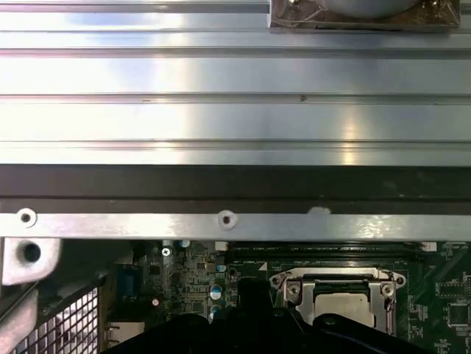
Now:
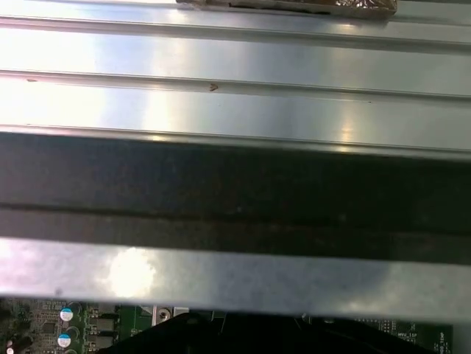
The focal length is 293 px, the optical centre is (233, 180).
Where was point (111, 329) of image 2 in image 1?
hidden
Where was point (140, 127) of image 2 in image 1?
[243, 136]
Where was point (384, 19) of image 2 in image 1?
[448, 32]
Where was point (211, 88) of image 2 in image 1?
[301, 100]
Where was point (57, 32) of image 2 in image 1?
[168, 57]
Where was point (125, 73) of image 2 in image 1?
[229, 90]
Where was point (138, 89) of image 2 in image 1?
[240, 103]
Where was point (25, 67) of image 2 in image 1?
[143, 89]
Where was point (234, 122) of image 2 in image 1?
[322, 127]
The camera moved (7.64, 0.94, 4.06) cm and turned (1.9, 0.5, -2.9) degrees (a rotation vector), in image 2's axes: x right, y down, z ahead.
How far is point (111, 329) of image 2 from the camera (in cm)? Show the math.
Match in image 1: hidden, so can't triangulate
Depth by eye ~ 17.4 cm
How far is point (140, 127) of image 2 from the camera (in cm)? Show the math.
Match in image 1: (243, 136)
Lens distortion: small
With the camera's turn undone = (243, 136) rotated by (-1.9, -0.5, 2.9) degrees = (242, 146)
Disparity in x = 242 - 140 = 102 px
Pixels from centre = 242 - 233 = 9 px
Depth = (focal length * move right - pixels from centre * move ahead) / disparity = (293 * 7.64 - 9 * 4.06) / 102 = (2238.52 - 36.54) / 102 = 2201.98 / 102 = 21.6 cm
